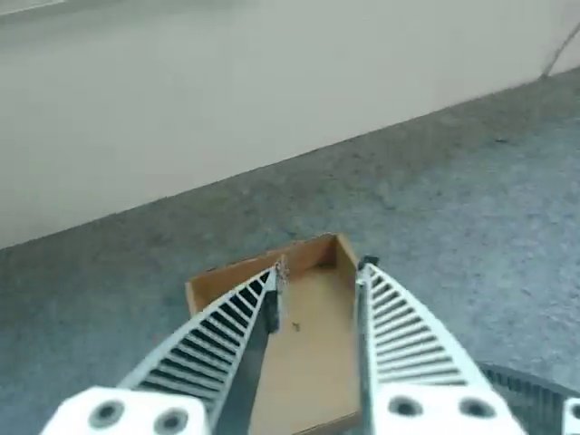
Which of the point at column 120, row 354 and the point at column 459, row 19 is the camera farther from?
The point at column 459, row 19

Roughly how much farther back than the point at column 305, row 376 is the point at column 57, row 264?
102mm

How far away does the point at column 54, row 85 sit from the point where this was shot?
383mm

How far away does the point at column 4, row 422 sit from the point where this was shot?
336mm

